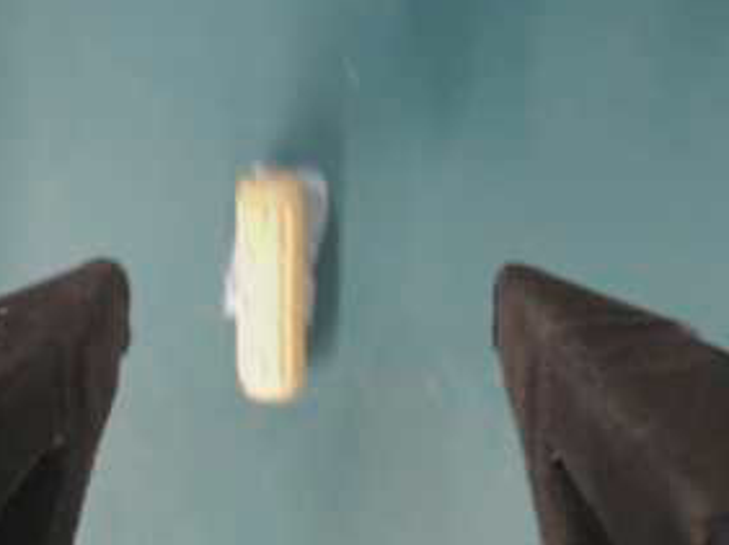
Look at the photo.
[request] Tell me the distance from the viewpoint to the rod at (x=272, y=280).
[reply] It's roughly 20.5 centimeters from the lens.
[request] Camera distance of the spot at (x=476, y=535)?
[reply] Looks like 22.2 centimeters.
[request] Would you say the spot at (x=86, y=349) is behind the spot at (x=725, y=538), depth-wise, from the camera's view?
[reply] yes
[request] How far away does the spot at (x=456, y=295) sit from the point where this was shot?
[reply] It's about 21.4 centimeters away.
[request] How far away from the viewer does the spot at (x=104, y=300) sit?
[reply] Around 14.6 centimeters.
